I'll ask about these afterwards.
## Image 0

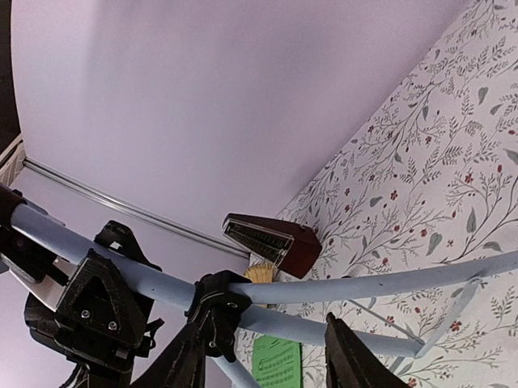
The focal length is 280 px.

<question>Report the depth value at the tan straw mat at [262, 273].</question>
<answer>Roughly 29.3 inches from the viewpoint.</answer>
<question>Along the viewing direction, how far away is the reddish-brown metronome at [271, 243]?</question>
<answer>About 22.1 inches from the camera.</answer>
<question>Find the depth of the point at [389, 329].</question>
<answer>Depth: 12.3 inches.</answer>
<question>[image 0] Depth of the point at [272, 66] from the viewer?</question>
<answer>The point at [272, 66] sits about 20.8 inches away.</answer>
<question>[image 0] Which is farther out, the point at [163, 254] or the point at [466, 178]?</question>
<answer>That would be the point at [163, 254].</answer>
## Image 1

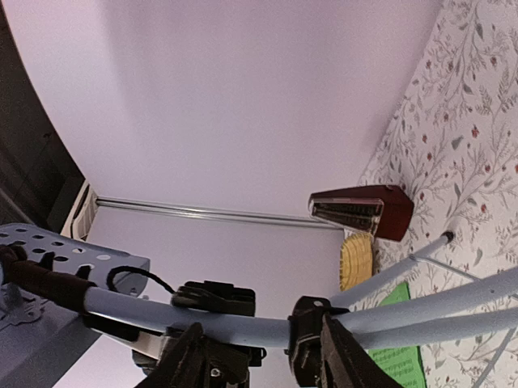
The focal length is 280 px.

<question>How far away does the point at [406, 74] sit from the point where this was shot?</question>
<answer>The camera is 18.9 inches from the point at [406, 74].</answer>
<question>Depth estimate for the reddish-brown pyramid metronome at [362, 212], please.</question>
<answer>Its depth is about 19.2 inches.</answer>
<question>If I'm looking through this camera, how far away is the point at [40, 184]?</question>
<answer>81.8 inches, roughly.</answer>
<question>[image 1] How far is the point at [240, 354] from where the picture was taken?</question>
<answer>Depth: 6.3 inches.</answer>
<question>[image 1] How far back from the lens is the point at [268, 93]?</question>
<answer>23.3 inches or so.</answer>
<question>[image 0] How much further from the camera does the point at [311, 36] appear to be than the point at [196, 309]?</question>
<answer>Close to 12.5 inches.</answer>
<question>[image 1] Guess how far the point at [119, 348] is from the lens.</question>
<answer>Approximately 26.7 inches.</answer>
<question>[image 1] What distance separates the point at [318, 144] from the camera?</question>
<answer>Roughly 28.2 inches.</answer>
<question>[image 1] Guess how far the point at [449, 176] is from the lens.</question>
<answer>Its depth is about 14.1 inches.</answer>
